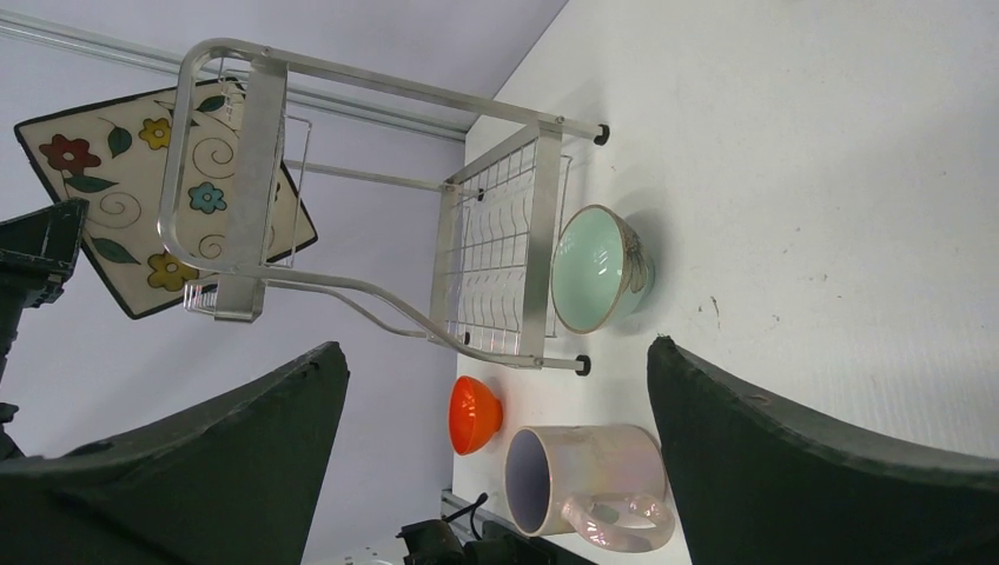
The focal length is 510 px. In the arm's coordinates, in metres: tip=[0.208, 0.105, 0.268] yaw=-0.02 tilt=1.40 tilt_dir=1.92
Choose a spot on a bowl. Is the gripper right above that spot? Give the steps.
Bowl: pixel (601, 265)
Where the gripper would land: (972, 380)
Offset right in the image ≈ -0.259 m
Offset up in the image ≈ 0.136 m
Image right, in the arm's axes = (cos(yaw), sin(yaw)) = (cos(-0.02), sin(-0.02)) = (1.000, -0.020)
Image up, in the arm's axes = (-sin(yaw), cos(yaw)) = (0.020, 1.000)
Move = offset right × image right + offset up × image up = -0.259 × (1.000, -0.020) + 0.136 × (0.020, 1.000) = (-0.256, 0.141) m
Target = tip + move = (0.208, 0.105) + (-0.256, 0.141) = (-0.048, 0.246) m
Distance to move = √((-0.256)² + 0.141²) = 0.292 m
Lined up (within 0.02 m)? 0.292 ≥ 0.02, so no
